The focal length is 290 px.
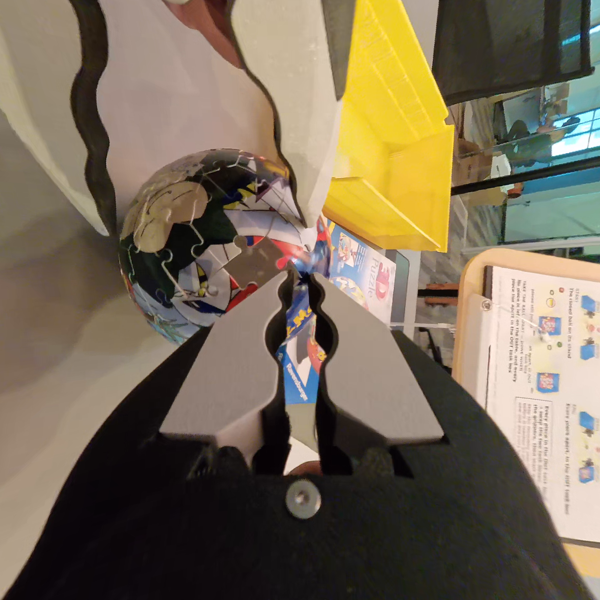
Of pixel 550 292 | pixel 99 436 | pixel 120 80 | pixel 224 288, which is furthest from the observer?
pixel 550 292

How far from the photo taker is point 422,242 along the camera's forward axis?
41.8cm

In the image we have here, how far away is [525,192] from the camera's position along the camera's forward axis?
4899 millimetres

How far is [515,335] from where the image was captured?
0.321 metres

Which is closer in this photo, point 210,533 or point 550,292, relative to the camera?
point 210,533

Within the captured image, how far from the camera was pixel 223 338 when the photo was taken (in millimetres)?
90

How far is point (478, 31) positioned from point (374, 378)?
1368 millimetres

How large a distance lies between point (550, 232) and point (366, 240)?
5911 millimetres

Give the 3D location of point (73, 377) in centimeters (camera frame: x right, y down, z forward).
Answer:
(-14.4, 5.0, 18.3)

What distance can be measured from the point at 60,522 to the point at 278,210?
12.6cm

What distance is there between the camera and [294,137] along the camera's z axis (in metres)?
0.106

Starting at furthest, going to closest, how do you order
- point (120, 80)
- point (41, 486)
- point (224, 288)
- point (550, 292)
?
point (550, 292) → point (120, 80) → point (41, 486) → point (224, 288)

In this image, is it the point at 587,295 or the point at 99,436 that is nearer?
the point at 99,436

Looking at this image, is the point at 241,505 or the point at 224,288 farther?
the point at 224,288

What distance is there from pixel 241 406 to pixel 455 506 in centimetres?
4.7

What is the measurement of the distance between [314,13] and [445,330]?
12.243 ft

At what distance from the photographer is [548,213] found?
477.8 cm

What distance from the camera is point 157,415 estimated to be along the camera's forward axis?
67mm

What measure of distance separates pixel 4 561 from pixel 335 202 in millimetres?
365

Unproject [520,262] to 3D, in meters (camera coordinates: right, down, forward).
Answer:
(0.259, -0.043, 0.335)

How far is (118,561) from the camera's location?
4.2 centimetres

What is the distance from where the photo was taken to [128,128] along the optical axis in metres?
0.204

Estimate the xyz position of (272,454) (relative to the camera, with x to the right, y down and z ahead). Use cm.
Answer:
(-2.7, 15.1, 27.8)
